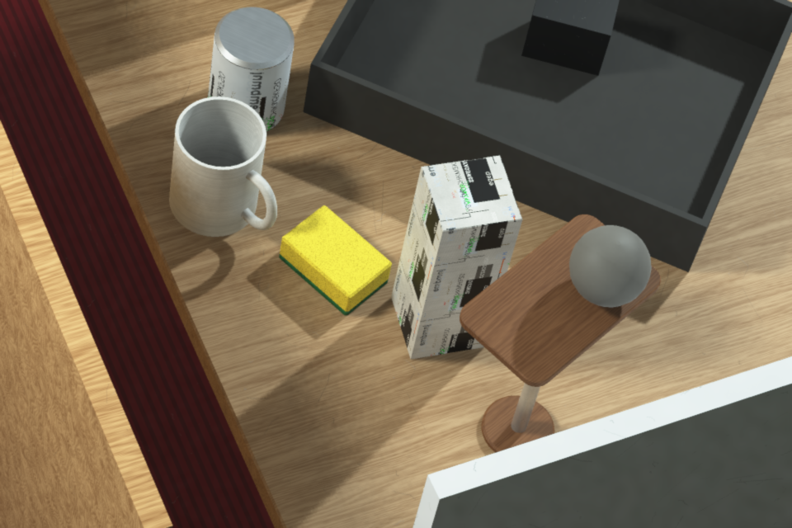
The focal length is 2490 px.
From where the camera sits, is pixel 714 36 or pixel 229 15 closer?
pixel 229 15

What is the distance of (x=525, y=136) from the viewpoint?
7.906ft

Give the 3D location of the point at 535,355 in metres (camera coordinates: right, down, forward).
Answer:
(0.112, 0.074, 2.009)

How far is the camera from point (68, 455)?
77.70 inches

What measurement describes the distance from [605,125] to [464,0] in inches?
7.87

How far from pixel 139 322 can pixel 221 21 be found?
3.139ft

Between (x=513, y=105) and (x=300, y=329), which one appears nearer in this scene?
(x=300, y=329)

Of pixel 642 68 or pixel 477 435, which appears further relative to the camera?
pixel 642 68

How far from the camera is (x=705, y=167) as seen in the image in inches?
95.14

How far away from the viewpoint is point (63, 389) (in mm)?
1915

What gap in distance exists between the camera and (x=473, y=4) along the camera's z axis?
8.187ft

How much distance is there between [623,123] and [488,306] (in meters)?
0.46

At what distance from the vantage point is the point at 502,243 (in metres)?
2.13

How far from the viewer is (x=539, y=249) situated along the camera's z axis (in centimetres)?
206.8

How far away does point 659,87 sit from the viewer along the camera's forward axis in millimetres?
2466

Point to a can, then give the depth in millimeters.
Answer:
(253, 61), 2282 millimeters

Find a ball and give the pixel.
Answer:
[610,266]

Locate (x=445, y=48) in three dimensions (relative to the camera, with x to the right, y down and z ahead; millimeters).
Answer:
(49, -213, 2459)

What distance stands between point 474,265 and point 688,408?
0.42m
